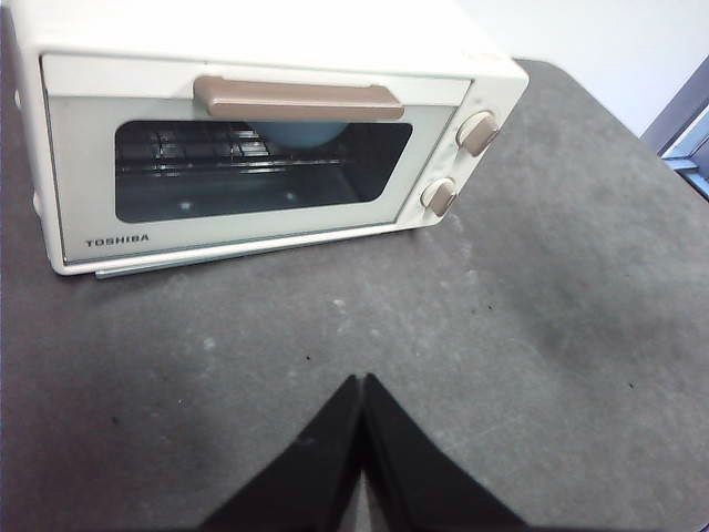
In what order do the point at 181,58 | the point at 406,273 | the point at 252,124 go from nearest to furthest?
the point at 181,58, the point at 252,124, the point at 406,273

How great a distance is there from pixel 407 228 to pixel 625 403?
0.953ft

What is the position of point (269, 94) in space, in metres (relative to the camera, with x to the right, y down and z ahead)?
(-0.056, -0.103, 0.302)

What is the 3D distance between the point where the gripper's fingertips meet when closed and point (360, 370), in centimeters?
31.5

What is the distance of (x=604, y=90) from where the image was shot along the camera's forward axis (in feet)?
4.480

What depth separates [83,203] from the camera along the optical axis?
13.02 inches

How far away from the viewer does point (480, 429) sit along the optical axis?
17.12 inches

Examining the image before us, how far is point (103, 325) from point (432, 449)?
1.162 ft

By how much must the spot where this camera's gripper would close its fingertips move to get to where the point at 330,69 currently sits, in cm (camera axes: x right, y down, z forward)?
(-2.2, -15.8, 20.4)

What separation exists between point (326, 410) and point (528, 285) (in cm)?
51.8

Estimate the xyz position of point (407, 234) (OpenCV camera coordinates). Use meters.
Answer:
(0.051, -0.037, 0.574)

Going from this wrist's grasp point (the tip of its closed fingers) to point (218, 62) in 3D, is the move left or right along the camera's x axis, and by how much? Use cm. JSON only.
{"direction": "left", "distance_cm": 8.4}

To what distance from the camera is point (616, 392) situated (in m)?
0.520

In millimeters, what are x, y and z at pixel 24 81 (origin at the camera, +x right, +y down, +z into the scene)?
(-173, -95, 257)

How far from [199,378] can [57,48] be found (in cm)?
23.4

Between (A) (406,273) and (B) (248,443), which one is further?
(A) (406,273)

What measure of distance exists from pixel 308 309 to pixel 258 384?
8.8 centimetres

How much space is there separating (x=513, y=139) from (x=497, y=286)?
0.355 meters

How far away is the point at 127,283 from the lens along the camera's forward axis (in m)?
0.412

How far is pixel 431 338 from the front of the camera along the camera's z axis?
484 millimetres

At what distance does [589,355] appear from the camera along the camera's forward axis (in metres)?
0.544

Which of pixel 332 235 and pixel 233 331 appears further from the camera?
pixel 332 235

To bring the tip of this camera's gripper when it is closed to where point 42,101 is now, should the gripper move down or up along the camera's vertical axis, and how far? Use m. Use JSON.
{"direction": "up", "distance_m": 0.117}

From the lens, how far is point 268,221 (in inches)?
16.91

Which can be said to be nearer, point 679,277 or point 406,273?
point 406,273

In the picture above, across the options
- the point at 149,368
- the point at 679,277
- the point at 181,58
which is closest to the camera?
the point at 181,58

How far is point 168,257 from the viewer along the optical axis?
0.405m
